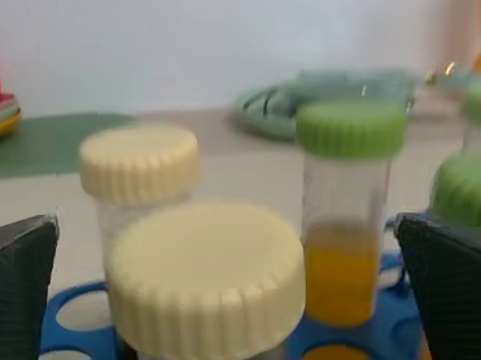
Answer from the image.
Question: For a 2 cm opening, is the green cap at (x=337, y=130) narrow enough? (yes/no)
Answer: No.

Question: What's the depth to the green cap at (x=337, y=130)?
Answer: Approximately 15.2 cm.

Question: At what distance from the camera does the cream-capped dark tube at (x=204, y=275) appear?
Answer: Approximately 7.8 cm.

